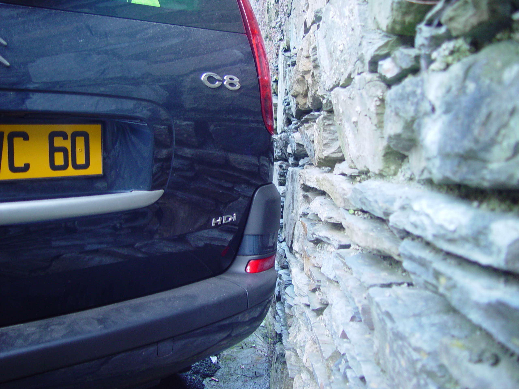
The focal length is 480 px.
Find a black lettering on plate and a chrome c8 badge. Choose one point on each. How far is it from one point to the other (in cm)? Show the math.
Black lettering on plate: at (12, 151), depth: about 89.0 cm
Chrome c8 badge: at (218, 81), depth: about 108.5 cm
Offset across the image: about 40.4 cm
Depth offset = 108.5 - 89.0 = 19.5 cm
Straight-line distance = sqrt(offset across the image^2 + depth offset^2) = sqrt(40.4^2 + 19.5^2) = 44.9 cm
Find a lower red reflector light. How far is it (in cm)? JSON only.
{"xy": [260, 264], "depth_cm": 123.5}
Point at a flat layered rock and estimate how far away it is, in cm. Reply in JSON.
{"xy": [370, 234], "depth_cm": 92.1}
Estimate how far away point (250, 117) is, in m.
1.157
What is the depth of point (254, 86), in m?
1.153
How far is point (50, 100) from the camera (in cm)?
90.7
